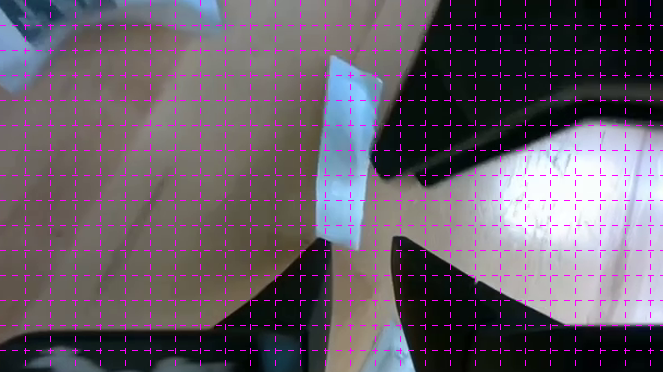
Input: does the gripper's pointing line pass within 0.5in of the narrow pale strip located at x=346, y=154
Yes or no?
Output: no
